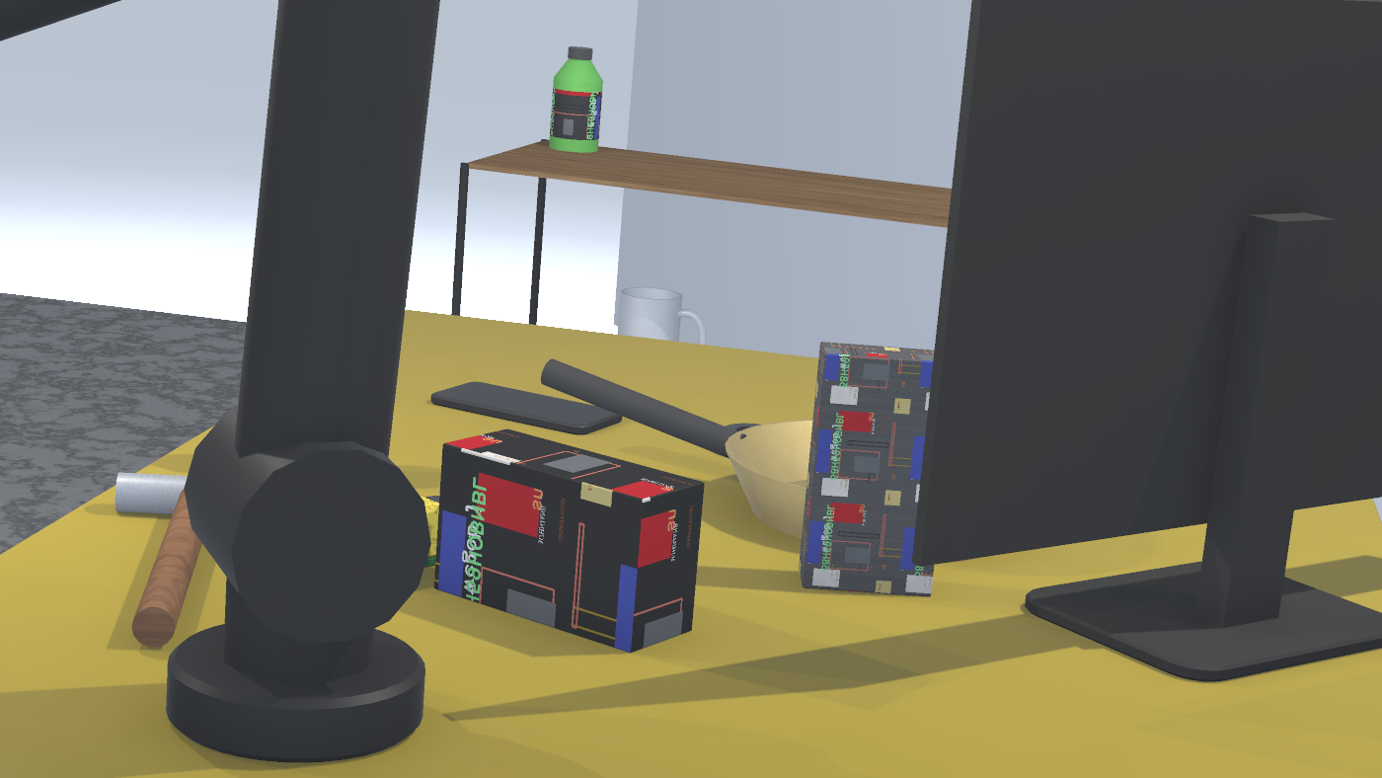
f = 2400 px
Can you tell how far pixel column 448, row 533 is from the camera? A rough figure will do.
Looking through the camera, pixel column 448, row 533 is about 154 centimeters away.
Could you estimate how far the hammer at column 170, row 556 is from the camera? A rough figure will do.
In camera coordinates, the hammer at column 170, row 556 has a depth of 149 centimeters.
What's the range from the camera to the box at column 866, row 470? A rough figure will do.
By my estimate, the box at column 866, row 470 is 160 centimeters from the camera.
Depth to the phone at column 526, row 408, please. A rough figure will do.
Looking through the camera, the phone at column 526, row 408 is about 201 centimeters away.
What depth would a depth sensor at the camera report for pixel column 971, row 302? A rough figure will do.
The z-distance from the camera to pixel column 971, row 302 is 141 centimeters.
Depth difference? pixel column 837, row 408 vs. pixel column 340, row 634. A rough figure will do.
From the viewpoint, pixel column 837, row 408 is farther than pixel column 340, row 634 by approximately 34 centimeters.
